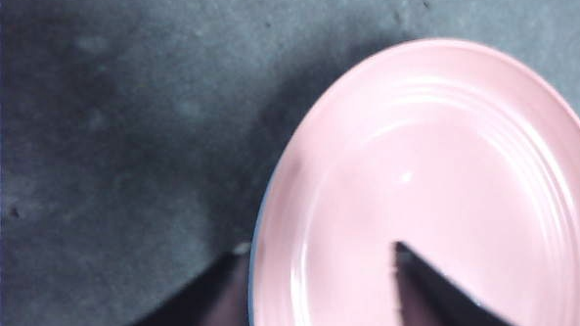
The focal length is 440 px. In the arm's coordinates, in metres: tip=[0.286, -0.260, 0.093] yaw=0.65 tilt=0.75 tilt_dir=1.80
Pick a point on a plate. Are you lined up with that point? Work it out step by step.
Plate: pixel (320, 249)
Spot straight below the gripper: (277, 267)
Gap right in the image ≈ 0.022 m
Gap up in the image ≈ 0.009 m
Image right, in the arm's axes = (cos(yaw), sin(yaw)) = (cos(0.65), sin(0.65)) = (0.796, 0.605)
Image up, in the arm's axes = (-sin(yaw), cos(yaw)) = (-0.605, 0.796)
Move = gap right × image right + gap up × image up = 0.022 × (0.796, 0.605) + 0.009 × (-0.605, 0.796) = (0.012, 0.020) m
Goal = tip + move = (0.286, -0.260) + (0.012, 0.020) = (0.298, -0.240) m
Length of the move = √(0.012² + 0.020²) = 0.023 m
Lined up (within 0.02 m)? 0.023 ≥ 0.02, so no
